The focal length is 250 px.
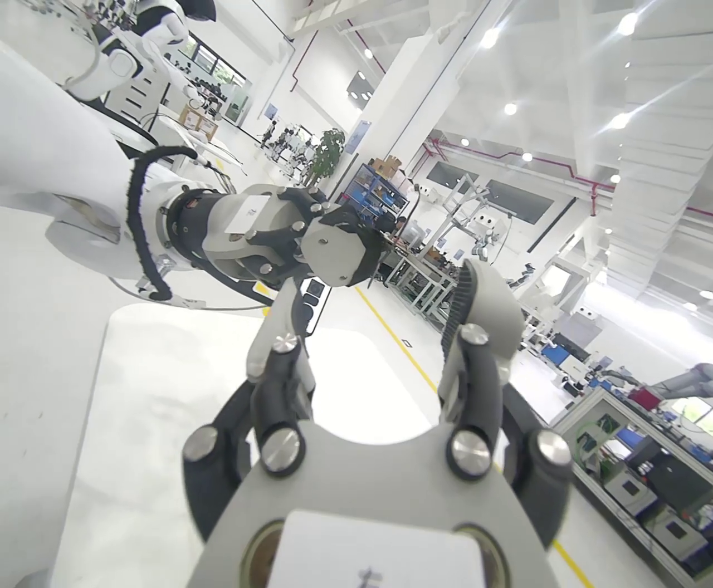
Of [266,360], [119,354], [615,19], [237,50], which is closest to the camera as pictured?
[266,360]

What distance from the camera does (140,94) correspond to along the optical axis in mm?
2356

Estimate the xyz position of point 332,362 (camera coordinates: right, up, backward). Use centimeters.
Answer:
(-10.8, -21.0, -59.2)

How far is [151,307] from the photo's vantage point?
0.41 m

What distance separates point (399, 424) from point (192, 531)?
0.40m

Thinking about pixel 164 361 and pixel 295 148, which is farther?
pixel 295 148

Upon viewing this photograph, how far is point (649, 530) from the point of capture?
1.91 m

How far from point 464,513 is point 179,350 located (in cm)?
46.5

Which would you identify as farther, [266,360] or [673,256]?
[673,256]

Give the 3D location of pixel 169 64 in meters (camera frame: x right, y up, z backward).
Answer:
(-1.602, 1.613, -1.900)

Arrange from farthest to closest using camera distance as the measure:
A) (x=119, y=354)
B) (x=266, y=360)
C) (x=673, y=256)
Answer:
(x=673, y=256), (x=119, y=354), (x=266, y=360)

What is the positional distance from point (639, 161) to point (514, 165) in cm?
264.5

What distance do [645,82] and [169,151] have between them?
5862mm

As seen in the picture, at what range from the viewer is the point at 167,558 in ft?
0.70

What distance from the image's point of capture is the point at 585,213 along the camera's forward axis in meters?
5.96

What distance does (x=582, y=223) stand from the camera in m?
6.01

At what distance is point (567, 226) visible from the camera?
6.08 meters

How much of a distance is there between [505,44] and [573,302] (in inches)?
228.89

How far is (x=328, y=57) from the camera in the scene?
21.407 feet

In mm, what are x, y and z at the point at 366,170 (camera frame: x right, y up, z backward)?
(-252, 2252, -5308)

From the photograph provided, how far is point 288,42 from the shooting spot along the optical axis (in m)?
6.22

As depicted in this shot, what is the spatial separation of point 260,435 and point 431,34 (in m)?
6.57

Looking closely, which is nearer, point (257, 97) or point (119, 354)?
point (119, 354)
